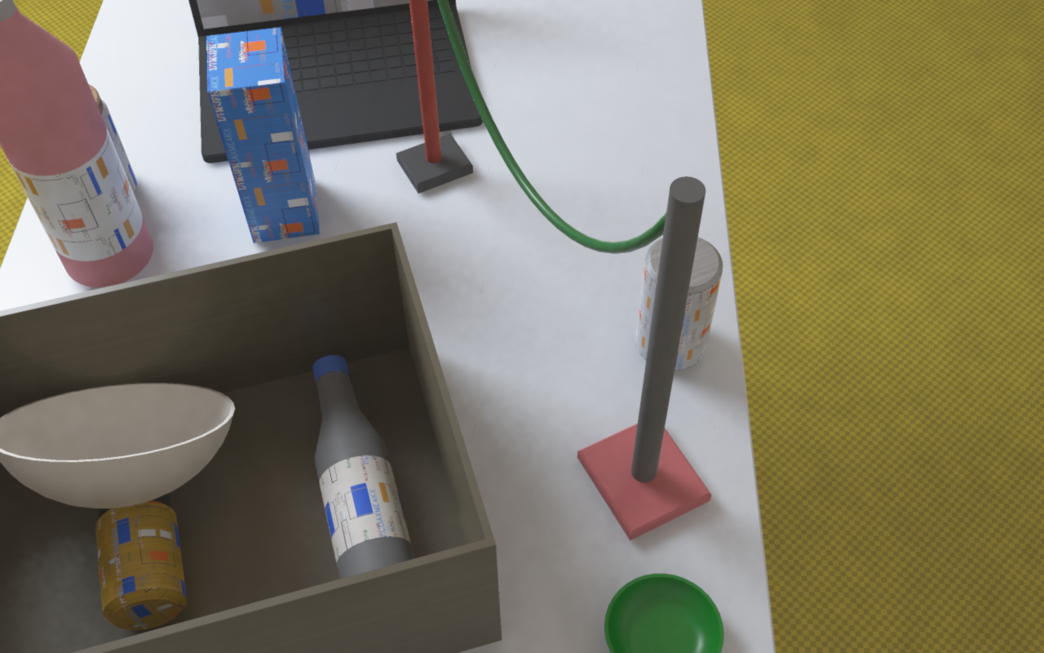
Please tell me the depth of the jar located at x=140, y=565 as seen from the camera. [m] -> The jar located at x=140, y=565 sits about 0.86 metres away.
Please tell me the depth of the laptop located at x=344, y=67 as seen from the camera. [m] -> The laptop located at x=344, y=67 sits about 1.28 metres away.
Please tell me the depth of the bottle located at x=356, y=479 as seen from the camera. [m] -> The bottle located at x=356, y=479 sits about 0.90 metres away.
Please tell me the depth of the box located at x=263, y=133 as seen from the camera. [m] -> The box located at x=263, y=133 sits about 1.03 metres away.
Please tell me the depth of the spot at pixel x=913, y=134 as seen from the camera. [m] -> The spot at pixel x=913, y=134 sits about 2.19 metres away.
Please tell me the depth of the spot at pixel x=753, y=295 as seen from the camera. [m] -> The spot at pixel x=753, y=295 sits about 1.96 metres away.
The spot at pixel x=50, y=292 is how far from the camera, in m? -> Depth: 1.11 metres.
